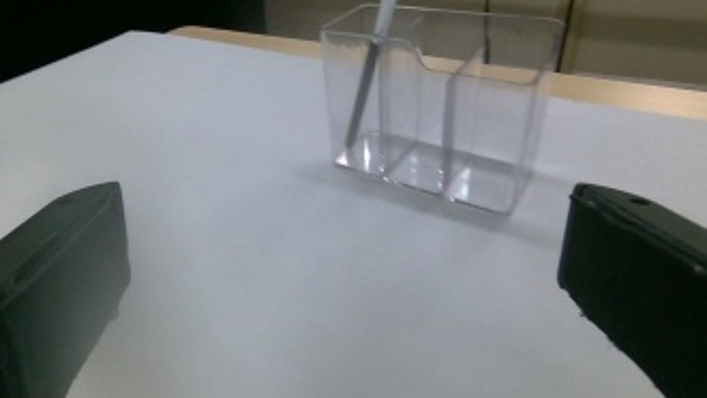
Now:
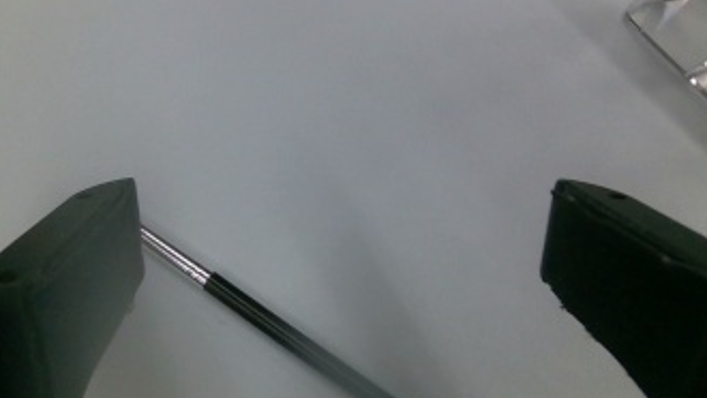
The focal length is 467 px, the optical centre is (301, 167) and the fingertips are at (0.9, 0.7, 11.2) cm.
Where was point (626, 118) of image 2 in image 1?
[362, 212]
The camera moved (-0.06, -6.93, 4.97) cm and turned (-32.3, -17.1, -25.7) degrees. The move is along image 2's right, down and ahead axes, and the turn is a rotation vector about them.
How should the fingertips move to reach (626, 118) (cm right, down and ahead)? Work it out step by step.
Same point in image 1: (362, 212)
Lens distortion: small
With the camera's turn undone = (362, 212) rotated by (32.3, 17.1, 25.7) degrees = (562, -4)
Disparity in y = -4 - 118 = -122 px
Pixels from centre = -4 - 167 = -171 px
Depth = (focal length * move down - pixels from centre * move ahead) / disparity = (467 * (-6.93) - (-171) * 4.97) / (-122) = (-3236.31 - (-849.87)) / (-122) = -2386.44 / (-122) = 19.6 cm
Right of the camera ~ 13.8 cm
Down from the camera ~ -2.1 cm
Offset = (right, down, depth) - fingertips = (13.8, -2.1, 19.6) - (0.9, 0.7, 11.2) = (12.9, -2.8, 8.4) cm
Between the fingers? no
